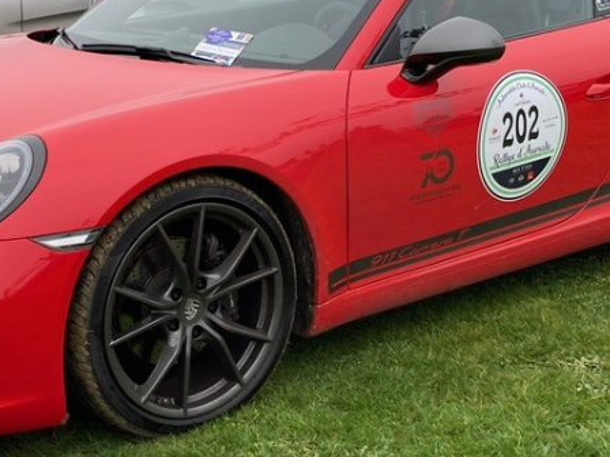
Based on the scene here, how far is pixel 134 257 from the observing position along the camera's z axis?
9.59 ft

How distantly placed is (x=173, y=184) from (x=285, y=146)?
36cm

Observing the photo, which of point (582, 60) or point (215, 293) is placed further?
point (582, 60)

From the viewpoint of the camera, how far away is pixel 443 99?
3453 millimetres

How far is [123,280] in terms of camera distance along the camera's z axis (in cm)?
293

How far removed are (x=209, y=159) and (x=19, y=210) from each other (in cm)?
53

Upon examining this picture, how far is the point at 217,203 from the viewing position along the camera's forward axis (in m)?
3.04

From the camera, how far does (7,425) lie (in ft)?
9.25

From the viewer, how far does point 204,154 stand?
2.98 m

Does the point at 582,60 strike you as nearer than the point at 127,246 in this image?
No

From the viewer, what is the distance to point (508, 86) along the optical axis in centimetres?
361

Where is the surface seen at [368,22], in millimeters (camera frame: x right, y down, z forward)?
(194, -639, 3450)

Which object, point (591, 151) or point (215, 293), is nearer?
point (215, 293)

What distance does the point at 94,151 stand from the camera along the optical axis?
2.87 metres

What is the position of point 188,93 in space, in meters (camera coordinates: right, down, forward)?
(-0.33, -0.38, 3.12)

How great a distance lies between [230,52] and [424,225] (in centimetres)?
81

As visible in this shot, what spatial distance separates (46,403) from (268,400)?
2.36 feet

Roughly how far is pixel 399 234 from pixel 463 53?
584mm

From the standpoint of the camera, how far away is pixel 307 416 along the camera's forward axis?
3.18 meters

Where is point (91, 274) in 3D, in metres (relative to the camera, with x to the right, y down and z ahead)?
(-0.54, 0.12, 2.83)

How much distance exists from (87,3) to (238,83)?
13.5 feet
